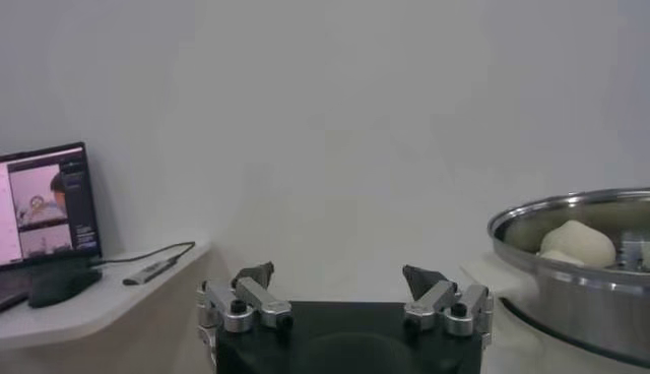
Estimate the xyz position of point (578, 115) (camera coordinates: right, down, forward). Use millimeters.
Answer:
(483, -147, 633)

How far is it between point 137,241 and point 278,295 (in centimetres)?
33.1

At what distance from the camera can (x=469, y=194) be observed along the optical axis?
65.9cm

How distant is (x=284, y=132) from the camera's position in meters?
0.674

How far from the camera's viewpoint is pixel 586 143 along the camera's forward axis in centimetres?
63.8

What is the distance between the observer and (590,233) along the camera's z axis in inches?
16.45

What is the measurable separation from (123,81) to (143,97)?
55 mm

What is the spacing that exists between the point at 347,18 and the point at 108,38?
49.7 centimetres

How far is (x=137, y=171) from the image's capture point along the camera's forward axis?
712 mm

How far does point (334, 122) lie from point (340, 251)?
260 millimetres

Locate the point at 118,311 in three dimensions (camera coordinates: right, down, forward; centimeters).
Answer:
(-26.4, 15.1, 42.4)

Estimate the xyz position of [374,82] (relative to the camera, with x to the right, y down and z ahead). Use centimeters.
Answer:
(9.6, -21.3, 65.1)

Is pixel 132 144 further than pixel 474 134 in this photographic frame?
Yes

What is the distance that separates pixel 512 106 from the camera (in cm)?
63.8

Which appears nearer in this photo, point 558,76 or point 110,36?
point 558,76

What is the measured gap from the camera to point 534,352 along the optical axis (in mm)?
316

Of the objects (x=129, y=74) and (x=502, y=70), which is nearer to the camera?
(x=502, y=70)

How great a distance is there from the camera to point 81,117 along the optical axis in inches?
28.06

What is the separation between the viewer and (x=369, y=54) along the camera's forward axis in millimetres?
647

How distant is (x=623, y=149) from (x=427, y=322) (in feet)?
2.371

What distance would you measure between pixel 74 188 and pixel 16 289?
0.215 metres
